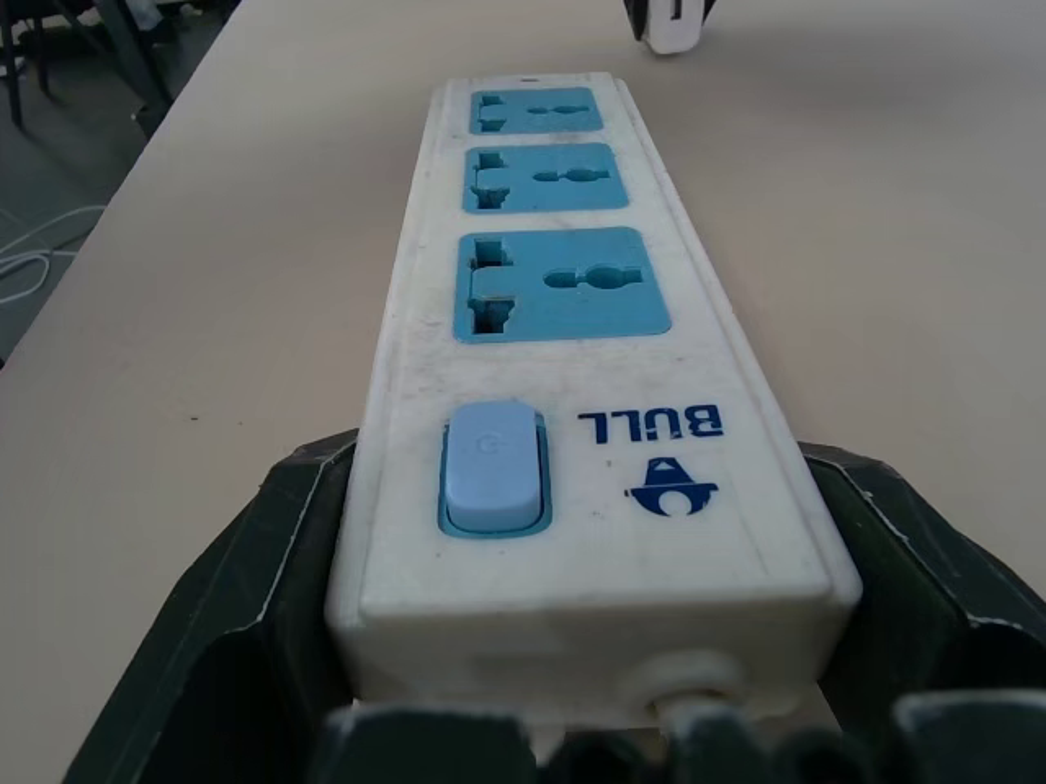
[INFO] the power strip depth value: 6.8 centimetres.
[INFO] the light blue switch width: 1.0 centimetres.
[INFO] the light blue switch at pixel (492, 472)–the power strip at pixel (590, 538) distance: 1.3 centimetres.
